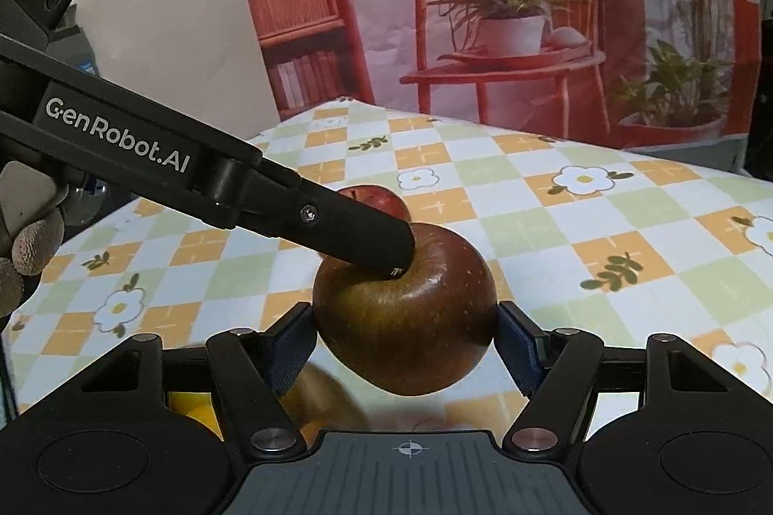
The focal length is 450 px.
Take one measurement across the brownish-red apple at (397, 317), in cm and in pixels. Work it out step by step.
Actual size: about 5.6 cm
Edge pixels: (327, 345), (493, 280)
Size in pixels = sqrt((493 - 327)^2 + (345 - 280)^2) = 178 px
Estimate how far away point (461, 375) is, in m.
0.130
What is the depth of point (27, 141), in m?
0.066
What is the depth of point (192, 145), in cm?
8.7
